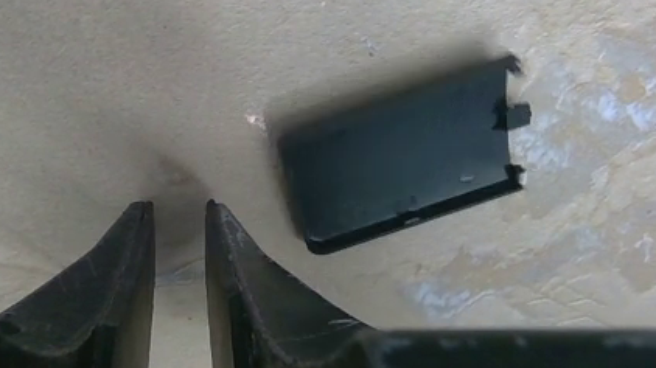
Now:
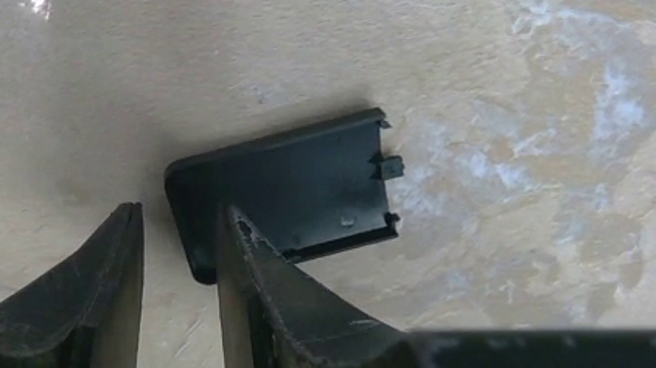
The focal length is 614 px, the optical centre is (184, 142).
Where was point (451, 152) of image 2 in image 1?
[577, 95]
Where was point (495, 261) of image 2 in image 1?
[628, 214]
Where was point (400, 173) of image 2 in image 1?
[526, 122]
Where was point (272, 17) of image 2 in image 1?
out of view
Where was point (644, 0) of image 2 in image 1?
out of view
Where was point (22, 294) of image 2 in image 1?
on the gripper
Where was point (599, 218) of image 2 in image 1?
out of view
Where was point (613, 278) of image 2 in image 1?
out of view
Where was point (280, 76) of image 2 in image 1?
[391, 25]
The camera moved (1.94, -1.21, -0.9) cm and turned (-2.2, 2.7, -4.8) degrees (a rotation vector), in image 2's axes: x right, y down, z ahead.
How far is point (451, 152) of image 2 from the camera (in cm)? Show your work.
In image 1: (577, 95)
Lens distortion: small
Without the rotation = (577, 95) rotated by (2.2, -2.7, 4.8) degrees = (542, 104)
Shift in x = 542 - 451 = 91 px
Pixels from centre = 542 - 184 = 358 px
Depth = (focal length * move right - pixels from centre * move ahead) / shift = (614 * 1.94 - 358 * (-0.9)) / 91 = (1191.16 - (-322.2)) / 91 = 1513.36 / 91 = 16.6 cm
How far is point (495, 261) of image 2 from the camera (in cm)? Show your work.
In image 1: (628, 214)
Lens distortion: too large to triangulate
Estimated depth ≈ 18.0 cm
